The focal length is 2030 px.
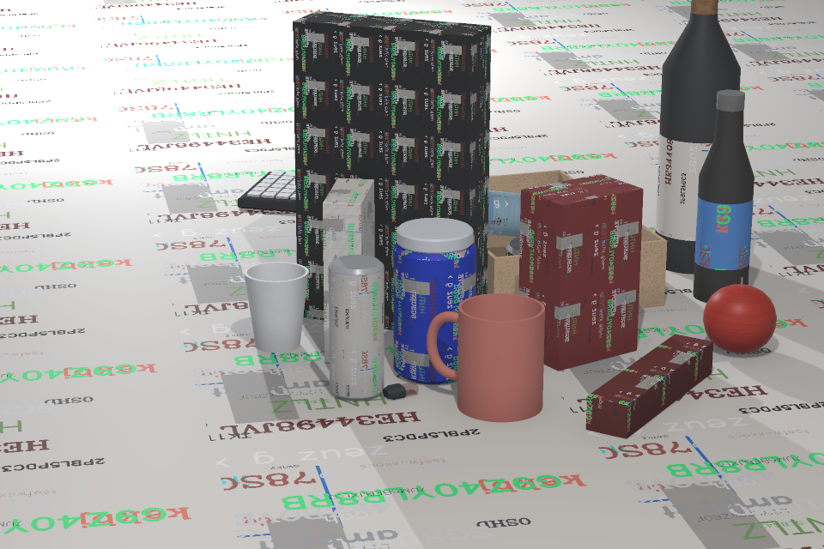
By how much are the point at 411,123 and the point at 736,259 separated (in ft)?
1.332

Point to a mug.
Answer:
(495,356)

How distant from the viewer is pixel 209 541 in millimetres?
1672

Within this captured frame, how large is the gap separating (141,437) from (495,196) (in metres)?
0.579

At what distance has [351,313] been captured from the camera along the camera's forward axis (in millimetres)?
1930

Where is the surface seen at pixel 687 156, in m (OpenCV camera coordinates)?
(0.311, -0.133, 2.288)

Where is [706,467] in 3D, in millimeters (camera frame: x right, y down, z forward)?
(263, 173, 1815)

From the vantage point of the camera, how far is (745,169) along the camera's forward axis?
2.192 metres

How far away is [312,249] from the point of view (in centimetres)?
215.8

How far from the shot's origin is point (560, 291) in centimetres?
201.1

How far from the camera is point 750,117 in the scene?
302.3cm

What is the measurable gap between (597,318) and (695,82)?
0.356 meters

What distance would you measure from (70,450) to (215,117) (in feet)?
4.043

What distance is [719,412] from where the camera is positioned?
1938 mm

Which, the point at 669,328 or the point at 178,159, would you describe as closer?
the point at 669,328

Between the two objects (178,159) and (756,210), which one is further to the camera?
(178,159)

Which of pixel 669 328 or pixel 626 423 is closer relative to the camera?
pixel 626 423

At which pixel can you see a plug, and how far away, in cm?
(400, 390), 196.3 cm

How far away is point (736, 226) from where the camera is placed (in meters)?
2.202
